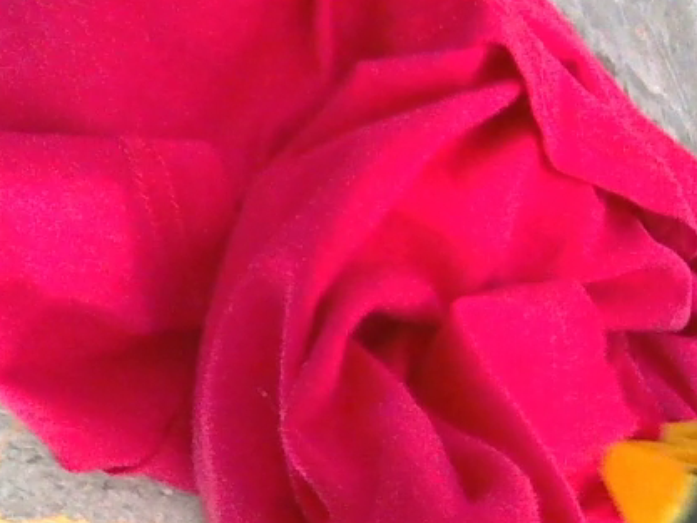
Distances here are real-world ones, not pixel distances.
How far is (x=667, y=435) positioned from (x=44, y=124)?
215 millimetres

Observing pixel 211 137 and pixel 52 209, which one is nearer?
pixel 52 209

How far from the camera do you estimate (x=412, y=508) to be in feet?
0.263

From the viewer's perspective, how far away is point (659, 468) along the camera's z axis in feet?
0.659

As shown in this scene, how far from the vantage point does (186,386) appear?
0.179 metres

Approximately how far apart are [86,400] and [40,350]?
0.017m

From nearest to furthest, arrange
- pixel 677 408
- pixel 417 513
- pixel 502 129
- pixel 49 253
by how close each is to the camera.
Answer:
pixel 417 513, pixel 49 253, pixel 502 129, pixel 677 408

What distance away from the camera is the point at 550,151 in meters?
0.175

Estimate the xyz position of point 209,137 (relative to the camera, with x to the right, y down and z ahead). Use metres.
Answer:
(-0.038, -0.033, 0.184)

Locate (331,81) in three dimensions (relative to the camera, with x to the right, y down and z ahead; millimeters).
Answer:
(-5, -52, 195)

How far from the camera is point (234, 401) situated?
0.448ft

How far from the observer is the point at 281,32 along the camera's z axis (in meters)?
0.194

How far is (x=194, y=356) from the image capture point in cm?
18.1

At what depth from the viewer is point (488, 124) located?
175 mm

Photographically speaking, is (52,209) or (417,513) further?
(52,209)

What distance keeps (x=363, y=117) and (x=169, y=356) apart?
0.269 ft

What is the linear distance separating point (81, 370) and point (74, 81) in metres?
0.070

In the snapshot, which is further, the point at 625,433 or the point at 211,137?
the point at 625,433

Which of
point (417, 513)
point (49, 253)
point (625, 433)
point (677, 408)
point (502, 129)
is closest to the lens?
point (417, 513)

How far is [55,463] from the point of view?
0.174 m

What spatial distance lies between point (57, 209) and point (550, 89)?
0.129 meters

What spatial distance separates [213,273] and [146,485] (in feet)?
0.219

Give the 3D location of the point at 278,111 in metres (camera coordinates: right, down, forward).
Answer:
(-0.020, -0.042, 0.192)
